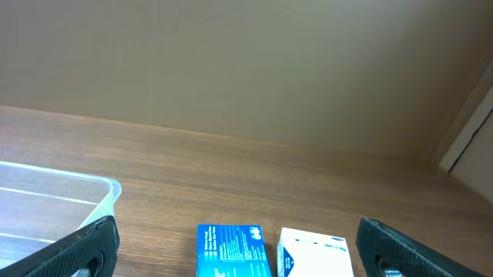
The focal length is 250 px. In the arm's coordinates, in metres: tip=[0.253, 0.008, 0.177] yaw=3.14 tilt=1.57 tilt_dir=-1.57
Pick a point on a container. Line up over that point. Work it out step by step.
Container: pixel (54, 200)
Where the gripper would land: below the picture
Error right in the picture ≈ -0.191 m
Error up in the picture ≈ 0.144 m
Picture right, in the arm's axes = (cos(yaw), sin(yaw)) = (cos(3.14), sin(3.14)) = (-1.000, 0.002)
Picture up, in the arm's axes = (-sin(yaw), cos(yaw)) = (-0.002, -1.000)
Move = error right × picture right + error up × picture up = -0.191 × (-1.000, 0.002) + 0.144 × (-0.002, -1.000) = (0.191, -0.144) m
Target = tip + move = (0.253, 0.008) + (0.191, -0.144) = (0.444, -0.136) m
Length of the move = √(0.191² + (-0.144)²) = 0.239 m
Lined up already (within 0.02 m)? 0.239 ≥ 0.02, so no
